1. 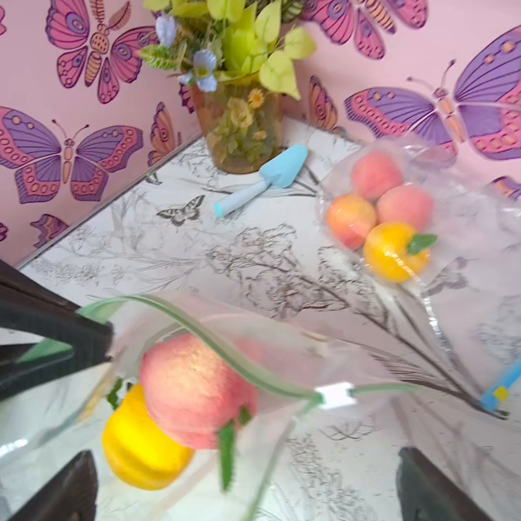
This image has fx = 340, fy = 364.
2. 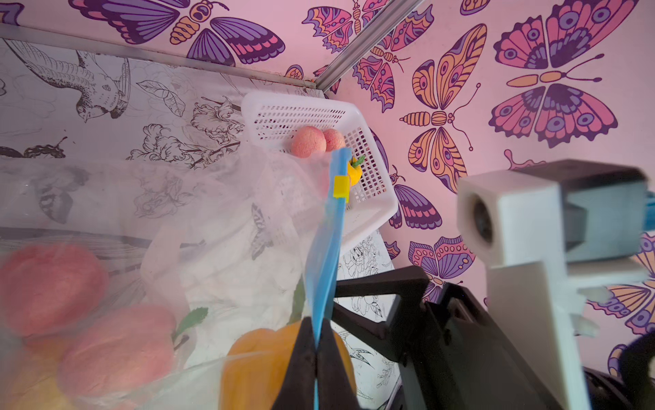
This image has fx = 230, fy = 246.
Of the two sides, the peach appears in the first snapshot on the right.
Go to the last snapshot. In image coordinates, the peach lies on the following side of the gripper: left.
